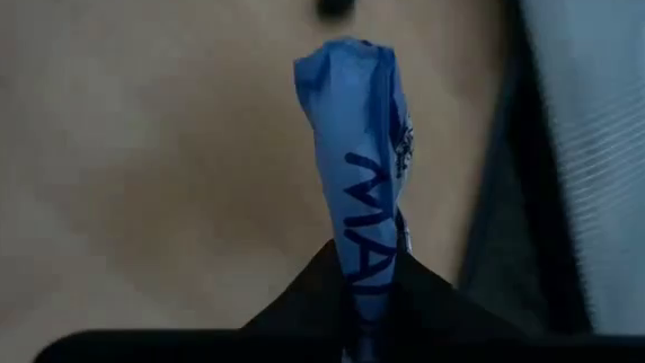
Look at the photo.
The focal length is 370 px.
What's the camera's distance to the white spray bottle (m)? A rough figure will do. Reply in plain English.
This photo doesn't show any white spray bottle.
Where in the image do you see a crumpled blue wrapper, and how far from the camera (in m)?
x=359, y=177, 0.06 metres
